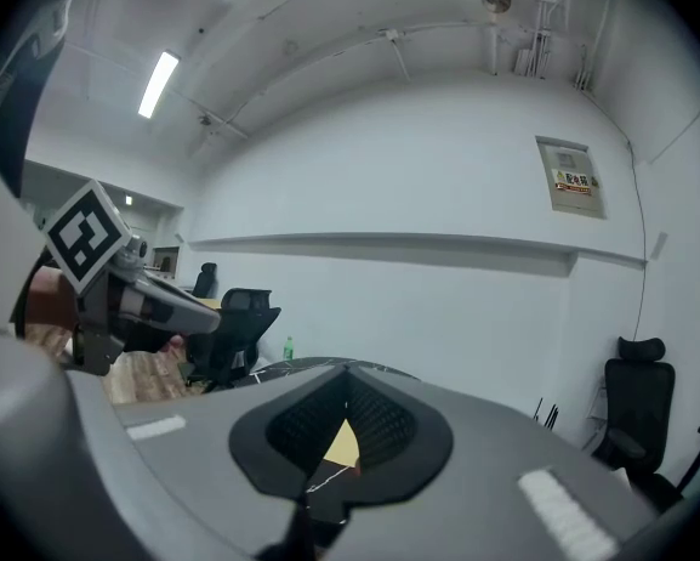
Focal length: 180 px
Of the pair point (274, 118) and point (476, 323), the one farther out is point (274, 118).
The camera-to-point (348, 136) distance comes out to one hundred twenty-eight centimetres.
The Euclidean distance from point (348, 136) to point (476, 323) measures one hundred sixty-six centimetres.
